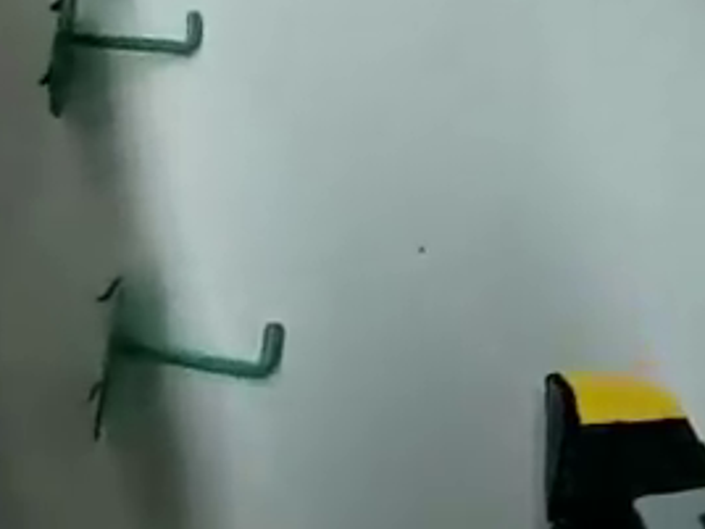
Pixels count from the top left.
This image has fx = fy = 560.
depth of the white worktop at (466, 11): 6.4 inches.
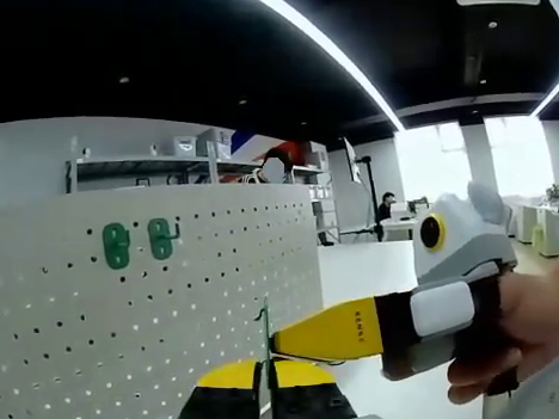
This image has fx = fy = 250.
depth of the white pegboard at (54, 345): 5.2 inches.
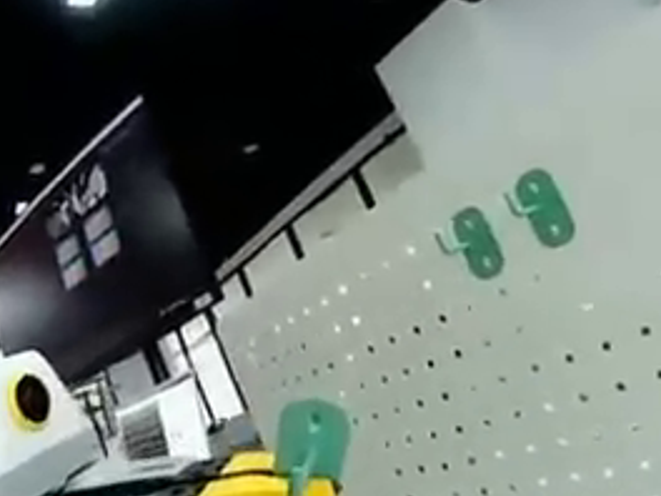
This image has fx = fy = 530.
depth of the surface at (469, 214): 12.6 inches.
